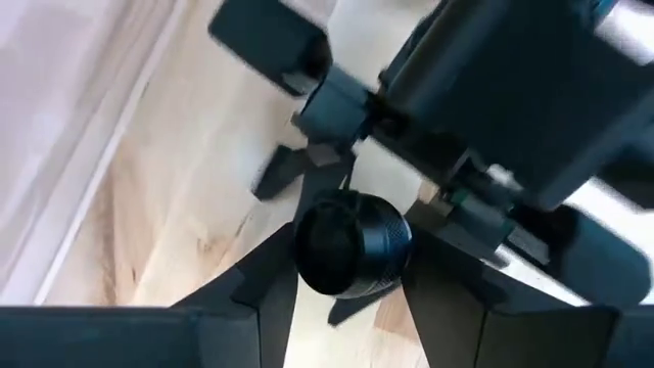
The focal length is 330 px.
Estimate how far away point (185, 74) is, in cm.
22.9
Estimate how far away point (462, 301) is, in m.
0.07
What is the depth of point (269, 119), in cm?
22.8
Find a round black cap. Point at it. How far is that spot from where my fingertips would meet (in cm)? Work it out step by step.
Where the fingertips would meet: at (359, 241), depth ≈ 10.9 cm
Round black cap: at (353, 243), depth ≈ 8.4 cm
Ahead = object depth - fingertip depth = 8.4 - 10.9 = -2.5 cm
Right of the fingertips ≈ -0.4 cm
Down from the fingertips ≈ -0.4 cm
Straight-line distance = √(ahead² + right² + down²) = √((-2.5)² + (-0.4)² + (-0.4)²) = 2.6 cm
